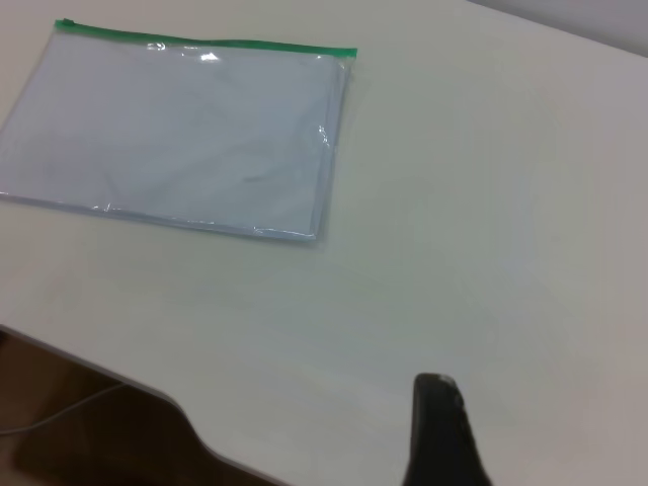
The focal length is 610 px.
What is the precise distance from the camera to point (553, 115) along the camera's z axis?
0.631 meters

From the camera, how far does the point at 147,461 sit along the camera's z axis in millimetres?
1213

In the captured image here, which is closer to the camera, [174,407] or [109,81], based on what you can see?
[174,407]

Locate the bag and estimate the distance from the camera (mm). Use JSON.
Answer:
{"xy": [172, 133], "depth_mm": 591}

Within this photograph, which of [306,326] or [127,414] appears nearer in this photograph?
[306,326]

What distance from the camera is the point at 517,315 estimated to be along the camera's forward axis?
51.5 cm

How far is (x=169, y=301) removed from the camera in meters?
0.504

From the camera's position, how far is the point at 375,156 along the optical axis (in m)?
0.592

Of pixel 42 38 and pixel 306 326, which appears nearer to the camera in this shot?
pixel 306 326

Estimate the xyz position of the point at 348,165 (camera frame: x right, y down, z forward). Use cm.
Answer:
(2.9, -7.9, 58.5)

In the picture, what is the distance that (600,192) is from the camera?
585 mm

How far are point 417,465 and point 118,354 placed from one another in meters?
0.425

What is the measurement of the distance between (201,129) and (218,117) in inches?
0.81

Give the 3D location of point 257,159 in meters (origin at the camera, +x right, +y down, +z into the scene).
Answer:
(-0.057, -0.084, 0.582)

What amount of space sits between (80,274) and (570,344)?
40.5 cm

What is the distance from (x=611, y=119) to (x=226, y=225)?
1.329 feet

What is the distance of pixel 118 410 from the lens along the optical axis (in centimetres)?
126.0

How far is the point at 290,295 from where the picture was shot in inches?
20.20
